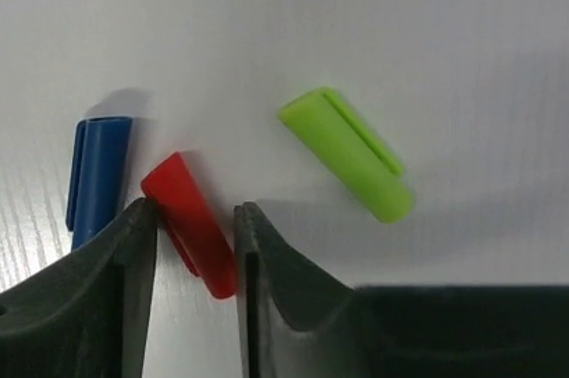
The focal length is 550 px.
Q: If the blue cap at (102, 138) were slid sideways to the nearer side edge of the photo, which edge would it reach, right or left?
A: left
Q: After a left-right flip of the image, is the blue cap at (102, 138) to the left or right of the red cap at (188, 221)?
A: right
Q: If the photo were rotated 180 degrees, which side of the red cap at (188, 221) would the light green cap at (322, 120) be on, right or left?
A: left
